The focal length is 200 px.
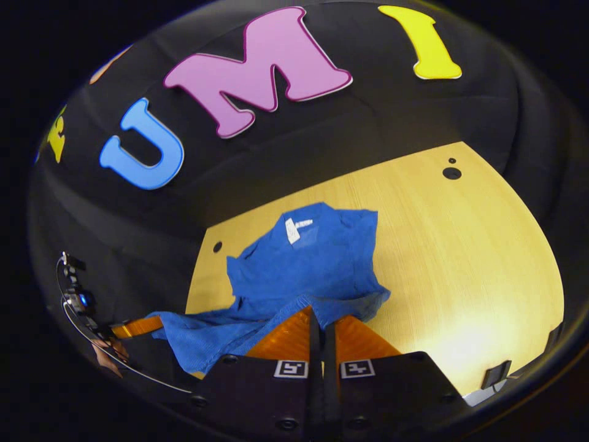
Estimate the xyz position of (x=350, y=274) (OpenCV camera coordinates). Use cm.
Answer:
(11.2, 12.3, 37.5)

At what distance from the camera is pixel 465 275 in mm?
245

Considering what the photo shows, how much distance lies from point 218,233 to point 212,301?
340 millimetres

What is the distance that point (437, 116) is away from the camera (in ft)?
1.166

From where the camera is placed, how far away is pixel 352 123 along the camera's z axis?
0.419 metres

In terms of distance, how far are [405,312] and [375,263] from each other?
137 mm

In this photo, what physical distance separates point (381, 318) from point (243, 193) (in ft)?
1.934

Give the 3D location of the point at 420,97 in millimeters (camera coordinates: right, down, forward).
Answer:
(297, -352, 313)

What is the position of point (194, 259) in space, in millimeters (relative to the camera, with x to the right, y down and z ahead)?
(-501, 212, 863)

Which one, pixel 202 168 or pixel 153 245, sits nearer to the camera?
pixel 202 168

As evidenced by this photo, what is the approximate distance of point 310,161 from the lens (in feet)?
1.796

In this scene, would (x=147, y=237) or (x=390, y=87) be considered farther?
(x=147, y=237)

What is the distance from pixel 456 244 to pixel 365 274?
0.207 meters

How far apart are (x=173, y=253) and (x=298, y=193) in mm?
688

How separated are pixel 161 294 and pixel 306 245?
2.941 feet

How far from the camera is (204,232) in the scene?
88.7 centimetres

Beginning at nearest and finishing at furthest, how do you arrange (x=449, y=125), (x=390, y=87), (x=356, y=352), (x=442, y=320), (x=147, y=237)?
(x=356, y=352)
(x=442, y=320)
(x=390, y=87)
(x=449, y=125)
(x=147, y=237)

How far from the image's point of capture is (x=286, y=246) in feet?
1.741

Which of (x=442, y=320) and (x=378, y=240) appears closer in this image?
(x=442, y=320)

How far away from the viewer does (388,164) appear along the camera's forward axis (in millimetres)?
539

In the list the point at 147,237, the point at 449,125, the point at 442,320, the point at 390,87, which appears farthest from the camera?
the point at 147,237

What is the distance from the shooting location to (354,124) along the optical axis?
422 millimetres

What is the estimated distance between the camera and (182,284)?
2.846 feet
